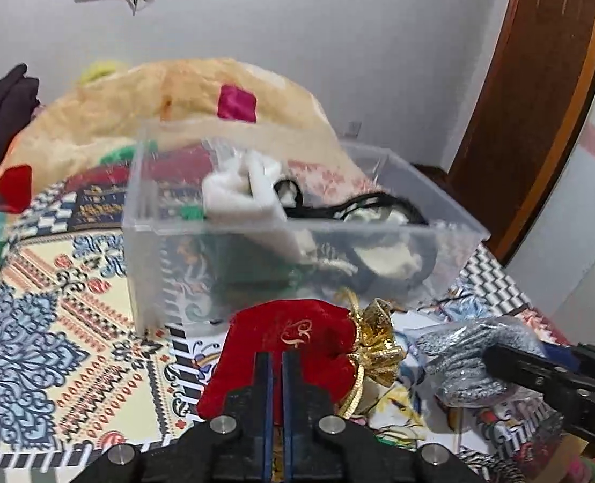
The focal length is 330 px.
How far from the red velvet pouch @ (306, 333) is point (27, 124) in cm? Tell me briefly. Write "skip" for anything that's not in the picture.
76.5cm or so.
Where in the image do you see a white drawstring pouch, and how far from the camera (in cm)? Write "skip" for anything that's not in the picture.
skip
